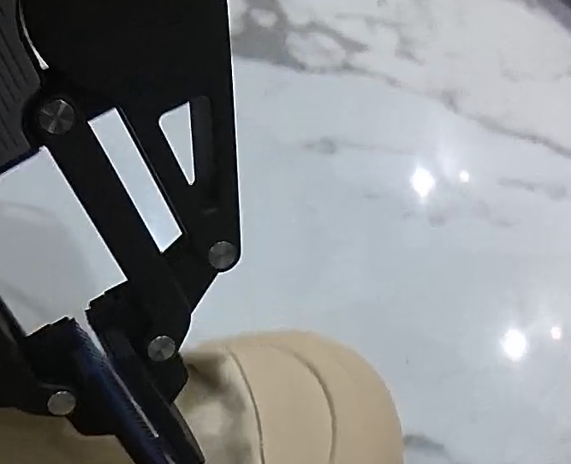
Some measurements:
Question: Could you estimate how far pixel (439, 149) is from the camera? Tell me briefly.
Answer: From the lens, pixel (439, 149) is about 38.8cm away.

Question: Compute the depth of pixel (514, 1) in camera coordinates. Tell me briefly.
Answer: The camera is separated from pixel (514, 1) by 54.1cm.

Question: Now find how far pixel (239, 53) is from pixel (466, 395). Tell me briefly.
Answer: Measured point to point, pixel (466, 395) and pixel (239, 53) are 28.4cm apart.

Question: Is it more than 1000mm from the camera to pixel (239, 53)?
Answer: nope

